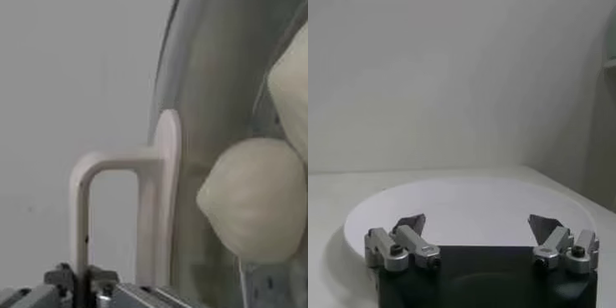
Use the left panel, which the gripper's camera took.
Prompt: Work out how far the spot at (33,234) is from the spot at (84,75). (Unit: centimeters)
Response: about 20.6 cm

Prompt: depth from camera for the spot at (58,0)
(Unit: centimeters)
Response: about 47.9 cm

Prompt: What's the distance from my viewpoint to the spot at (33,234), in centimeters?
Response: about 52.8 cm

